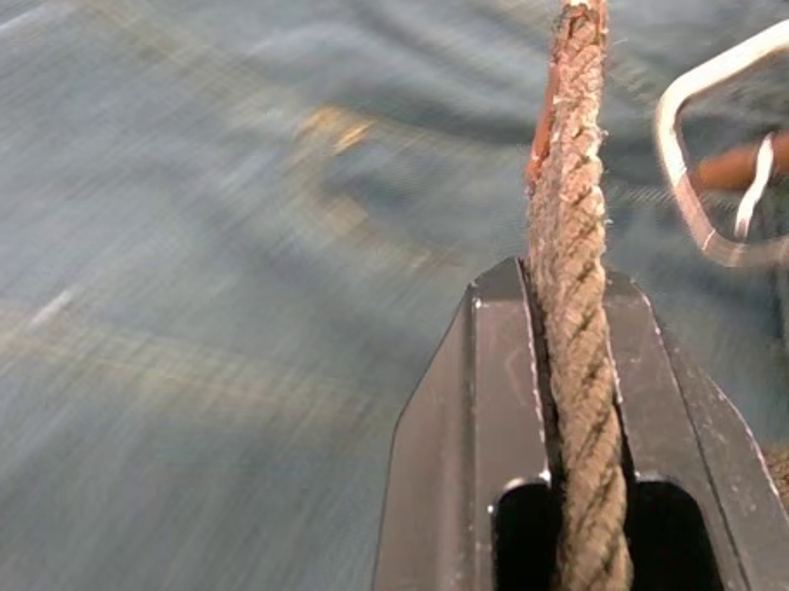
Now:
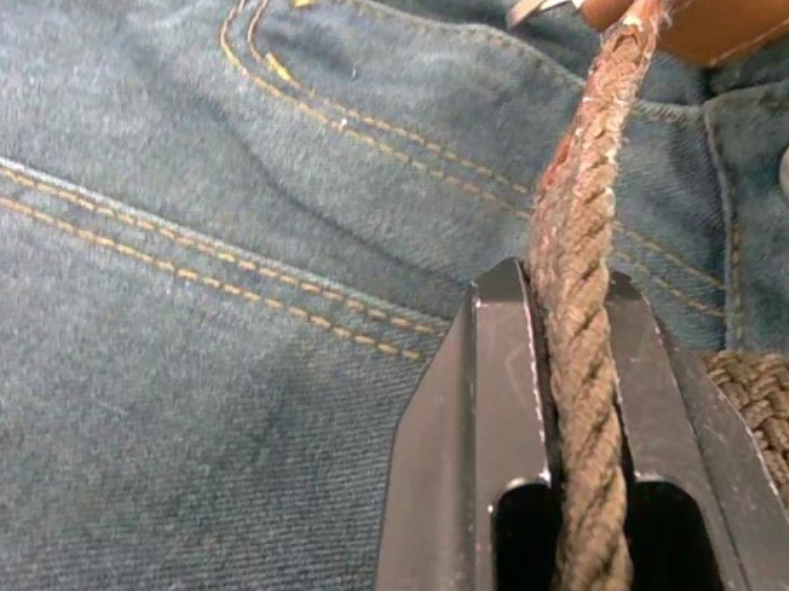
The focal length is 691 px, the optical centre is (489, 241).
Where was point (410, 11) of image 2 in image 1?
[449, 140]
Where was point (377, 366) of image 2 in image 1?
hidden
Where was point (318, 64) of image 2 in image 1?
[380, 205]
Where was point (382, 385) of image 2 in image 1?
hidden
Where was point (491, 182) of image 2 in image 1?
hidden
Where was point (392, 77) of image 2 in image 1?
[448, 209]
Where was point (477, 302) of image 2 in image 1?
on the gripper
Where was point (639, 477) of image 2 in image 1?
on the gripper
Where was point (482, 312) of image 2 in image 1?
on the gripper
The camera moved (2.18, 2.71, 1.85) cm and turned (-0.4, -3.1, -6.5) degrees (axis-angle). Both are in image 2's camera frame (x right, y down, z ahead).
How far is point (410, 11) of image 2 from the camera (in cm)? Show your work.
Same point in image 1: (449, 140)
Lens distortion: small
Without the rotation = (449, 140) rotated by (0.4, 3.1, 6.5) degrees = (498, 133)
Parallax in y = 133 - 11 = 122 px
Pixels from centre = 133 - 241 = -108 px
Depth = (focal length * move down - pixels from centre * move ahead) / parallax = (691 * 2.71 - (-108) * 1.85) / 122 = (1872.61 - (-199.8)) / 122 = 2072.41 / 122 = 17.0 cm
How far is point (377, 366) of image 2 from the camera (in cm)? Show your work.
Same point in image 1: hidden, so can't triangulate
Depth by eye: about 11.9 cm
